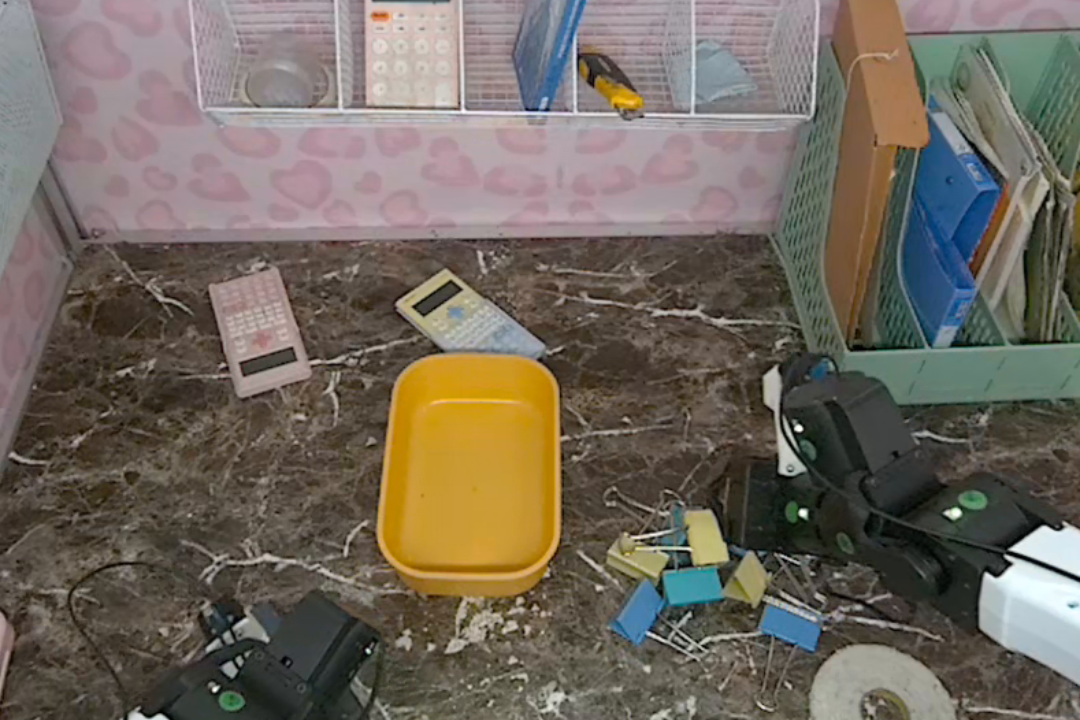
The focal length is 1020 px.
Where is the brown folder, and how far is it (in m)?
(876, 110), 0.855 m
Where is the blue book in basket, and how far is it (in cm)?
(556, 6), 88.8 cm
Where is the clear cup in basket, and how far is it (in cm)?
(273, 85), 98.0 cm
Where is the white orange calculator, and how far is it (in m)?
(411, 48), 0.963 m
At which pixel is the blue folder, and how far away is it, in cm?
(953, 199), 98.4 cm
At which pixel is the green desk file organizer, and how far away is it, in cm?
(965, 218), 97.5 cm
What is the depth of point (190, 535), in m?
0.984
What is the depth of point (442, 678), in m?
0.891
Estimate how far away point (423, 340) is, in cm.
113.5
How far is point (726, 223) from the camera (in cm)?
126.8
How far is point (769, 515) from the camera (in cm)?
73.9
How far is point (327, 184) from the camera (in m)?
1.225
